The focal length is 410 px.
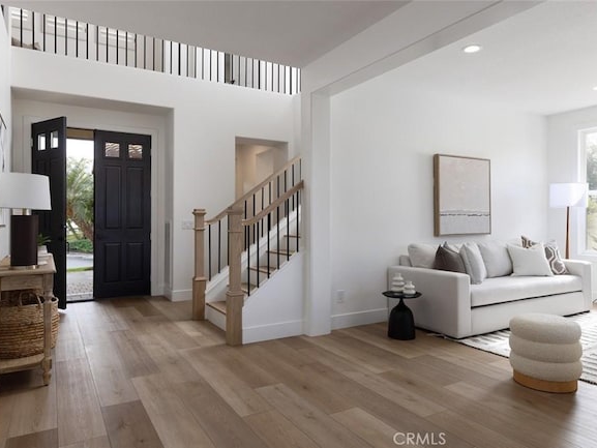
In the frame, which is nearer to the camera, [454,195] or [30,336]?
[30,336]

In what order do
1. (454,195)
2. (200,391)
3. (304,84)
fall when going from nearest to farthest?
(200,391) → (304,84) → (454,195)

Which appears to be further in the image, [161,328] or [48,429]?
[161,328]

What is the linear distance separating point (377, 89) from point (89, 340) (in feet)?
12.9

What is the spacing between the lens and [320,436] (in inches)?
84.4

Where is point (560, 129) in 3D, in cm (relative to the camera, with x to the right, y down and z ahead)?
(397, -143, 620)

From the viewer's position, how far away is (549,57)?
398cm

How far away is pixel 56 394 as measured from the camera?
265cm

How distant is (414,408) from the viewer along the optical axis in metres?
2.46

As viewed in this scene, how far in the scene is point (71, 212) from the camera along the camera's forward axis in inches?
386

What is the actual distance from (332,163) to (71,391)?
3.03 meters

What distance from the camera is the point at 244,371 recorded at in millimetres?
3062

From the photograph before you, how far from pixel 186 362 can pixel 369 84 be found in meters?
3.42

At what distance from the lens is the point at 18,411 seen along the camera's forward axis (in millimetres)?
2407

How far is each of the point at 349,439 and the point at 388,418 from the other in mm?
334

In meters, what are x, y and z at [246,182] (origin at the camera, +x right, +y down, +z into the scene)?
(-1.03, -0.82, 8.15)

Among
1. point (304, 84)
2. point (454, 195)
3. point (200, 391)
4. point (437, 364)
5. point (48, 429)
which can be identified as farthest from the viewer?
point (454, 195)

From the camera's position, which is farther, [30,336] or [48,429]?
[30,336]

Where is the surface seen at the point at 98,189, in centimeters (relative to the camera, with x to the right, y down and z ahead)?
(-275, -47, 566)

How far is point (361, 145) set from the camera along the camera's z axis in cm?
454

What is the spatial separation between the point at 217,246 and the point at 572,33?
4.63 meters

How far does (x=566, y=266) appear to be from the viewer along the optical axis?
5.07 m

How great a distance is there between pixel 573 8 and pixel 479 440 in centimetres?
312
